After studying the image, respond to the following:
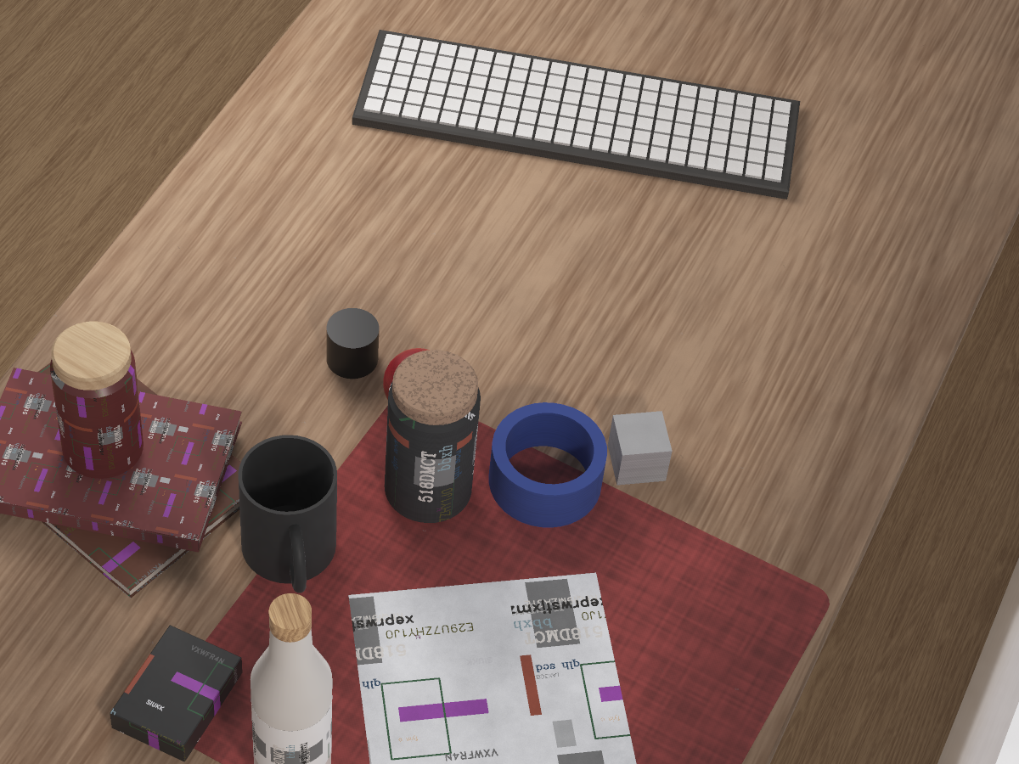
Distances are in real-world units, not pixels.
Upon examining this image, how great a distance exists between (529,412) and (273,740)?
0.409m

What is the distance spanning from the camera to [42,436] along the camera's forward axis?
1.858m

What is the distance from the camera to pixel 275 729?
1601 mm

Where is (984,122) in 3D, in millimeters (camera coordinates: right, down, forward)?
(484, -264, 2220)

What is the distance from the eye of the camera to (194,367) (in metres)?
1.951

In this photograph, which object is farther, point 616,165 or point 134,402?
point 616,165

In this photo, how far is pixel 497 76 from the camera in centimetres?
218.7

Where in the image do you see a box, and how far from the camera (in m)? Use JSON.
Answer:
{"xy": [176, 693], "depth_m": 1.715}

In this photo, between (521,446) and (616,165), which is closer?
(521,446)

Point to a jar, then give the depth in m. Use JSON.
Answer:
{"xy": [431, 435], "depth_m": 1.760}

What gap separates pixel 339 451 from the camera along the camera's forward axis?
190.5cm

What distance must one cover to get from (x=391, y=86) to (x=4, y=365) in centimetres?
82.4

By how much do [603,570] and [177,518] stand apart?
36.0 centimetres

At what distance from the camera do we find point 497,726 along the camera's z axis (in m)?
1.745

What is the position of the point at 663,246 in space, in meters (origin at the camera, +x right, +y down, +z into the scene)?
(0.147, -0.129, 2.082)

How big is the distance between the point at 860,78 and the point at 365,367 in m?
0.648

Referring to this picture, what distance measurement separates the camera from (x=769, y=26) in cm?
228.8

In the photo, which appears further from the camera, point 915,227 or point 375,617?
point 915,227

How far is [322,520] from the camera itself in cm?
176.6
